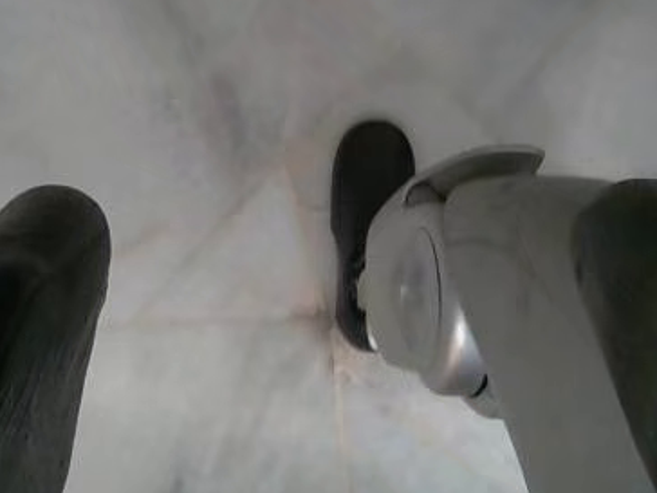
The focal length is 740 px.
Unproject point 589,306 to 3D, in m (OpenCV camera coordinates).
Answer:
(0.035, 0.008, 0.102)

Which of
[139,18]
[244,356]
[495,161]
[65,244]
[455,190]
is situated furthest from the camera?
[244,356]

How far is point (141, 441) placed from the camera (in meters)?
0.627

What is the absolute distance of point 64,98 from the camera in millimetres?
567

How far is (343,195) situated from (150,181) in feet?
0.510

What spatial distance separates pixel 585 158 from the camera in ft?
1.986

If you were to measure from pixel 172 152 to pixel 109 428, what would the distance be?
9.43 inches

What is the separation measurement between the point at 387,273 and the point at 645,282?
29.3 centimetres

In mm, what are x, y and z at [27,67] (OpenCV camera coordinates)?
(-237, -141, 560)

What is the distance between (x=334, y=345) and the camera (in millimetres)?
619

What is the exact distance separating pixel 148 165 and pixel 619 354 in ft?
1.728

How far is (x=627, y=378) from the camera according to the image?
9.2cm

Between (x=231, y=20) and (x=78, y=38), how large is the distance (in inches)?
4.79

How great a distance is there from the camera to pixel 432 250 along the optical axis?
0.963 feet

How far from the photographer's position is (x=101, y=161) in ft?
1.901

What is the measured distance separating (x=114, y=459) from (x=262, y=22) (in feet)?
1.258

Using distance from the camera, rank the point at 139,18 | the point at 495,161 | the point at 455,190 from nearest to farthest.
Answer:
the point at 455,190
the point at 495,161
the point at 139,18

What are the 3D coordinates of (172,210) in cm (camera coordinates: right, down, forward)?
(-12.6, -2.9, 59.1)

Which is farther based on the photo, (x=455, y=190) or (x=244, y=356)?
(x=244, y=356)

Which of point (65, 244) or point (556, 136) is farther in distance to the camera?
point (556, 136)

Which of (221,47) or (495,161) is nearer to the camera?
(495,161)

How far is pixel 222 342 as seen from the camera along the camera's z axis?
2.014 ft

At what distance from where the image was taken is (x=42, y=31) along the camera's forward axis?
555 mm
